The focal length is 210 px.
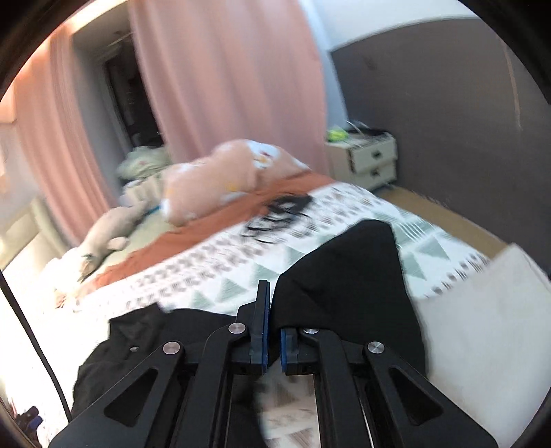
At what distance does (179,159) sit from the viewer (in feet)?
4.019

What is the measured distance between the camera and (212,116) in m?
1.183

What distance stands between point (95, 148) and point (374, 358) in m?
1.699

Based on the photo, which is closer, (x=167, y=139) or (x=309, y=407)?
(x=309, y=407)

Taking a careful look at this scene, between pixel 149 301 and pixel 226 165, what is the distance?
0.609m

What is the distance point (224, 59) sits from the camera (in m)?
1.027

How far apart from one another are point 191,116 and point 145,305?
1122 millimetres

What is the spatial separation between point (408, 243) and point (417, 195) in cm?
113.7

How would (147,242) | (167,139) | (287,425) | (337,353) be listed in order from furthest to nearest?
(167,139), (147,242), (287,425), (337,353)

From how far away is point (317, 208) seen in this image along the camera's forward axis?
646 millimetres

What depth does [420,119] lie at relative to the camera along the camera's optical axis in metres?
0.967

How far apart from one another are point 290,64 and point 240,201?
1.105 metres

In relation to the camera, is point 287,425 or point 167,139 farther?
point 167,139

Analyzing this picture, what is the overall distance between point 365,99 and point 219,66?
1063 mm

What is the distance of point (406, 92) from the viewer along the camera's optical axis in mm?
956

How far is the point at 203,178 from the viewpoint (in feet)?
2.779

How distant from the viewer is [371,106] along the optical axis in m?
1.293

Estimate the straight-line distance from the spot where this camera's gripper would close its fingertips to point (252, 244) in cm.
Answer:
45.3

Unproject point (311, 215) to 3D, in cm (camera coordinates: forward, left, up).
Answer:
(62.1, -10.5, 6.0)

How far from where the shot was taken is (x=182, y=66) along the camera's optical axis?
0.940 m

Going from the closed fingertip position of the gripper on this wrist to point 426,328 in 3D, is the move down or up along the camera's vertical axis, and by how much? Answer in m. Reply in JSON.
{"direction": "down", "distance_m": 0.095}

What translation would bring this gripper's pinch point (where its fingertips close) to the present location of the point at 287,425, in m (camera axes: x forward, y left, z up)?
(0.073, -0.016, -0.204)

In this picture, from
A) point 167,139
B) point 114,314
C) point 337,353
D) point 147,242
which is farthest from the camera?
point 167,139

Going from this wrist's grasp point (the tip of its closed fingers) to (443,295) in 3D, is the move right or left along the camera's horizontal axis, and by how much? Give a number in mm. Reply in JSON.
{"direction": "right", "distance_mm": 265}

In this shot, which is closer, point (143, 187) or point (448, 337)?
point (448, 337)

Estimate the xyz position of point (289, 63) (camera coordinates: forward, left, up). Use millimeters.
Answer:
(1146, -101, 1175)

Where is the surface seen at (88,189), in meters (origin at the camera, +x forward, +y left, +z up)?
(1.027, 1.218, 0.311)
